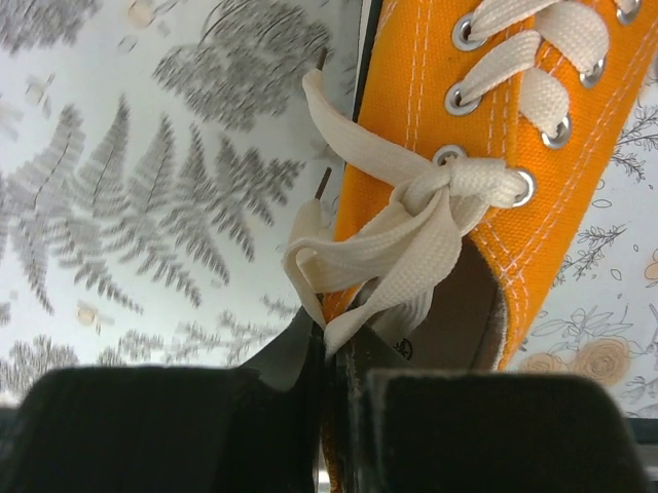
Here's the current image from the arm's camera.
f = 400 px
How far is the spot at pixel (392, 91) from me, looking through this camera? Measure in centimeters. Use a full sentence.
The distance between the lens and the spot at pixel (392, 91) is 11.3 cm.
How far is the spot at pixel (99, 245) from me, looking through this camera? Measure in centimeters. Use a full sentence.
The distance between the lens and the spot at pixel (99, 245) is 19.0 cm.
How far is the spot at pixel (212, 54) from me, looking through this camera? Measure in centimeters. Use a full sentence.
The distance between the lens and the spot at pixel (212, 54) is 17.0 cm.
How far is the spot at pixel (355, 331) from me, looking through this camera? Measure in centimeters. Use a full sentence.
The distance between the lens and the spot at pixel (355, 331) is 9.9 cm.
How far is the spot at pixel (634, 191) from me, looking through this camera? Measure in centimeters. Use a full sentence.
The distance between the lens and the spot at pixel (634, 191) is 21.1 cm.
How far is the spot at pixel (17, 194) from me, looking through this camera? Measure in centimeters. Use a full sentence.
The distance between the lens and the spot at pixel (17, 194) is 17.9 cm.
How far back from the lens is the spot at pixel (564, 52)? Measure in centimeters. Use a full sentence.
From the lens, the spot at pixel (564, 52) is about 10.1 cm away.
